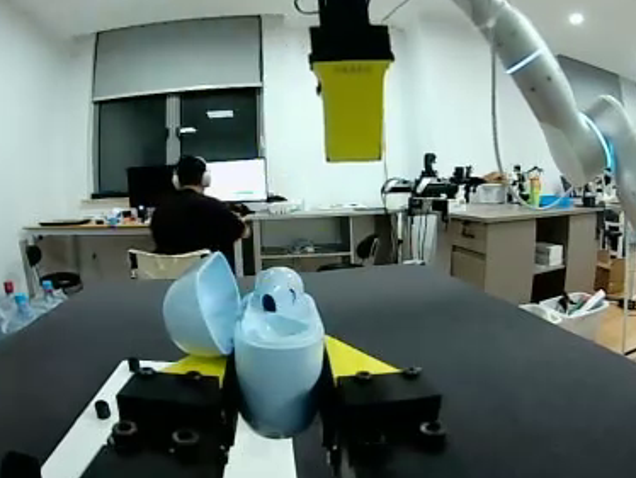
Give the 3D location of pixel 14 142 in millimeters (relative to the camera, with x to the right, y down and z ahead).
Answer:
(-2135, -642, 1790)

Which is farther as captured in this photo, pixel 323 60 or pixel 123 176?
pixel 123 176

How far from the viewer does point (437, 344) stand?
36.1 cm

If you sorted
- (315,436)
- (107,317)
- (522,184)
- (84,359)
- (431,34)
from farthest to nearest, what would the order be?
(431,34)
(522,184)
(107,317)
(84,359)
(315,436)

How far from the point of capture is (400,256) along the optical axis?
8.484ft

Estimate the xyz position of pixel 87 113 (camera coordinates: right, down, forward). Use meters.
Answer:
(-2.030, -1.091, 2.554)

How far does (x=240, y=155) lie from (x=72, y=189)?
1548 millimetres

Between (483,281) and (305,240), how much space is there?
142.7cm

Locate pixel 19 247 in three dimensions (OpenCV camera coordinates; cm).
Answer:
(-209.1, 12.0, 189.0)

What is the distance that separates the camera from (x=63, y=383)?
0.818ft

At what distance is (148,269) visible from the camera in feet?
5.190

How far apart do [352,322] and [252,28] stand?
3033 mm

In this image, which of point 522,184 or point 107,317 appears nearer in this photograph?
point 107,317

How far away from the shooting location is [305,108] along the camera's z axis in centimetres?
282.9

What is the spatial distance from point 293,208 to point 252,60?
54.74 inches

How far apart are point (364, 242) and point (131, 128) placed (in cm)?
225.0

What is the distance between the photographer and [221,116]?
2.842 meters

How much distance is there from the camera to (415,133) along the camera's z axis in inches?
115.73

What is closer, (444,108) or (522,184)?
(522,184)

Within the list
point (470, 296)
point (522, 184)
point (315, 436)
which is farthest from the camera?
point (522, 184)

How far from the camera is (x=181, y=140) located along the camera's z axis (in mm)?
2813

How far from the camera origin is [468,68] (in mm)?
2753

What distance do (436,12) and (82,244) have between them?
3.645 m
